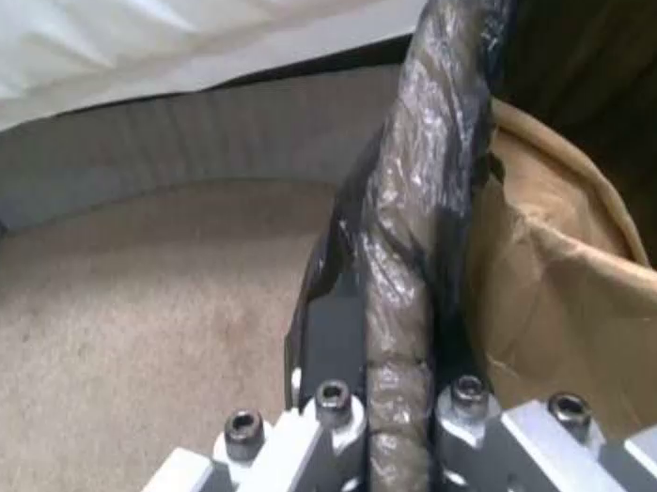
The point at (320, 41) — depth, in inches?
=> approximately 20 inches
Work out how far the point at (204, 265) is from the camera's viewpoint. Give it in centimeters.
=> approximately 74 centimeters
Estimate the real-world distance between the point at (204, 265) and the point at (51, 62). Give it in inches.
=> approximately 12 inches
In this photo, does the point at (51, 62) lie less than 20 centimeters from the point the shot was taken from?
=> no
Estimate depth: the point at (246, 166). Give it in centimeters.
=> approximately 79 centimeters
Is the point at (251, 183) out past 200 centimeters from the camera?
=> no
